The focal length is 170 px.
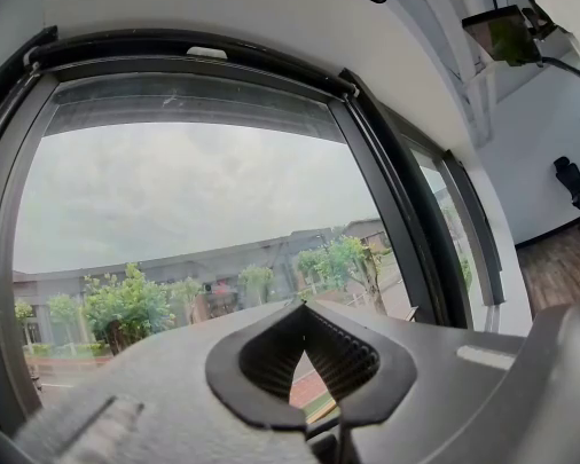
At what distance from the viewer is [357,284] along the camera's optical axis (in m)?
0.383

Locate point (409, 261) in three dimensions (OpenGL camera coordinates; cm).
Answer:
(28.4, -7.6, -36.0)

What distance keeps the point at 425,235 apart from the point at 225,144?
484mm

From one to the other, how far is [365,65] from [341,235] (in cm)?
60.4

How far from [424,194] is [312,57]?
20.38 inches

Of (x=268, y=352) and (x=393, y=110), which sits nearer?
(x=268, y=352)

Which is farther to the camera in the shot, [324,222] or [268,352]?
[324,222]

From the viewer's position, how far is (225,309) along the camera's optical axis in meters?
0.265

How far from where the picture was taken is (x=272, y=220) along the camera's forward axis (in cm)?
32.8

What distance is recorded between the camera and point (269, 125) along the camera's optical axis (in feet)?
1.191

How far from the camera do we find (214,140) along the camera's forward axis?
30.1cm

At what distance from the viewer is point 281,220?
33.6 centimetres

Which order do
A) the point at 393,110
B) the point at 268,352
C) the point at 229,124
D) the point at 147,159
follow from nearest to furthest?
the point at 268,352 → the point at 147,159 → the point at 229,124 → the point at 393,110

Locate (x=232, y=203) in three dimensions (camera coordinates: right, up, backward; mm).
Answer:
(-104, 50, -300)

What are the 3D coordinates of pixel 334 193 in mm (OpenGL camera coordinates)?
(109, 96, -410)

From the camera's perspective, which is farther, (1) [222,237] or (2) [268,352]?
(1) [222,237]

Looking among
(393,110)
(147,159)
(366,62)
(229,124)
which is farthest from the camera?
(393,110)

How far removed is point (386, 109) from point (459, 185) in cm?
143.0

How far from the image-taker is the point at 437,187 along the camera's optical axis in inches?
41.49

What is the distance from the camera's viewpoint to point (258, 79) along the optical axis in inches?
13.80

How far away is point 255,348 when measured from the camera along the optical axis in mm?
69

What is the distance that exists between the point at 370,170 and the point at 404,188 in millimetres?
100

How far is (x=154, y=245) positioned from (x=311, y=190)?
0.320m
